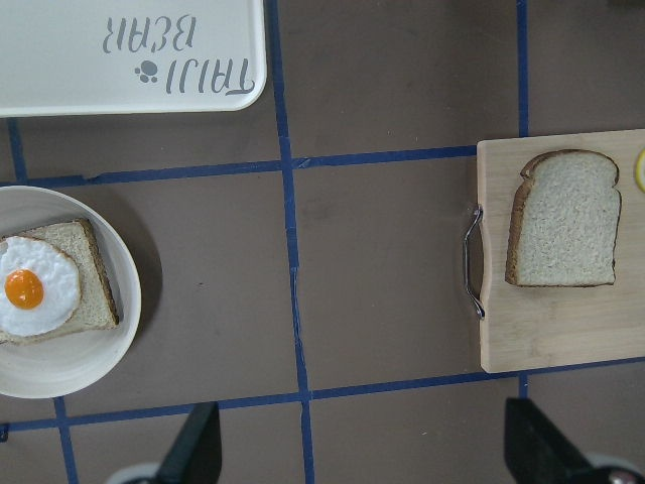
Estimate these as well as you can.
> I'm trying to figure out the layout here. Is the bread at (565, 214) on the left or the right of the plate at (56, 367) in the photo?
Right
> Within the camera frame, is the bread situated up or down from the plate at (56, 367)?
Up
